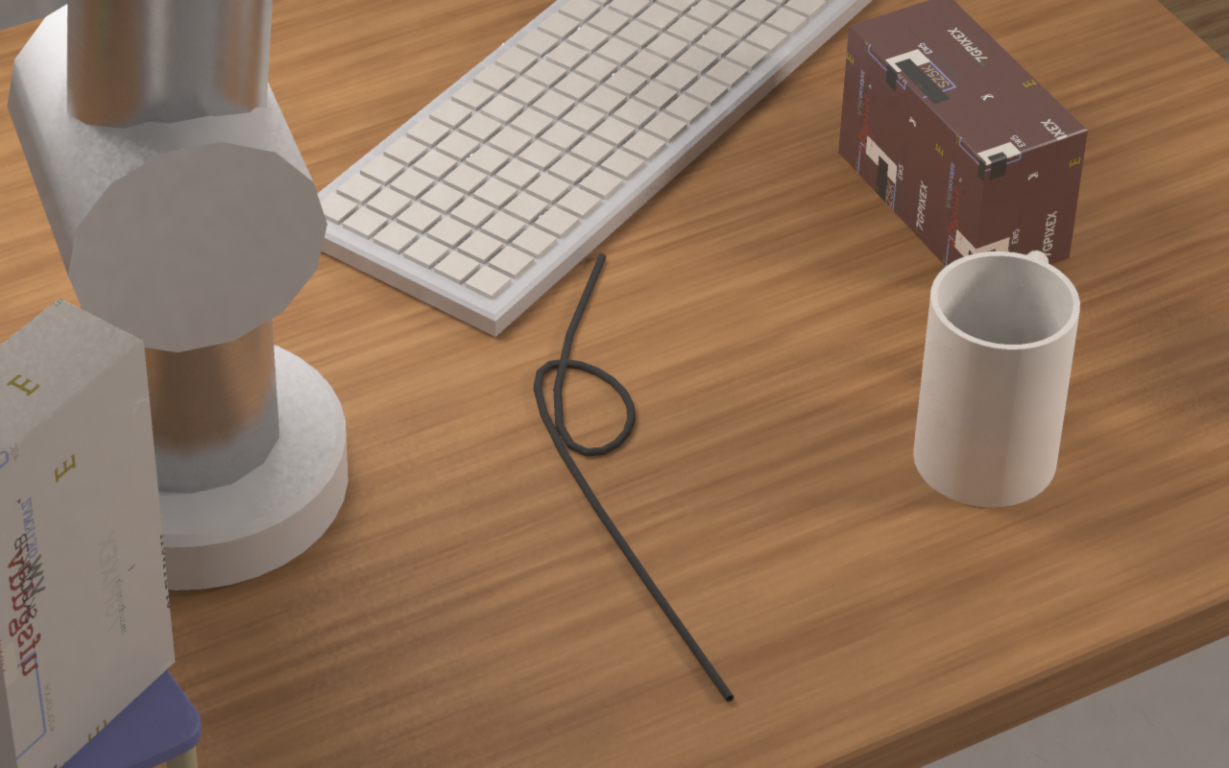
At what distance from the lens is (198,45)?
1.357 m

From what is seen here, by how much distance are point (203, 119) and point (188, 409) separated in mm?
158

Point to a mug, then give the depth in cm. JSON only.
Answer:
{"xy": [993, 388], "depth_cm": 152.0}

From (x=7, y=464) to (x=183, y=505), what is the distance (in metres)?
0.318

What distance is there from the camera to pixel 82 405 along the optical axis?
1.220 m

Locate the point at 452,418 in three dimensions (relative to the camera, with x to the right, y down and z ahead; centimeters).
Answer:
(-7.6, 1.6, 160.7)

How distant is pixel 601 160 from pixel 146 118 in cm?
39.7

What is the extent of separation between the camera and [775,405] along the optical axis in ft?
5.309

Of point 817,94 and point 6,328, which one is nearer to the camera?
point 6,328

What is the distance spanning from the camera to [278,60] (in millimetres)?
1811

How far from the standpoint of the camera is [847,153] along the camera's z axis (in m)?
1.752

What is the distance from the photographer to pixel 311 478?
5.002 feet

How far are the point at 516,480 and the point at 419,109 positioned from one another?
28.4cm

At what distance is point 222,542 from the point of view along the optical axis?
1.499 metres

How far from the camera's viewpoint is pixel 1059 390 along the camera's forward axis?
1538 mm

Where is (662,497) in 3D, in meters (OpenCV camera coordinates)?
(0.022, 0.053, 1.570)

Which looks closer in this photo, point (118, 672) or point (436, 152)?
point (118, 672)

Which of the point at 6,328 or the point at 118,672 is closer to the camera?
the point at 118,672
